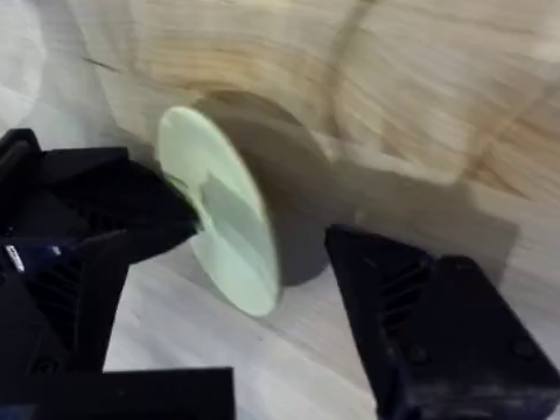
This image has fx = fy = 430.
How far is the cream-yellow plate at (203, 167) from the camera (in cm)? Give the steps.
Actual size ≈ 11.0 cm
Edges: (182, 107), (263, 314)
Size in pixels = √((263 - 182)² + (314 - 107)²) = 222 px
Depth = focal length · actual size / size in pixels = 430 · 11.0 / 222 = 21.3 cm
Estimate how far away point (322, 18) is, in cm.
17.1
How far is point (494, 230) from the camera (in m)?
0.162
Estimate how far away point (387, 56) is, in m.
0.161
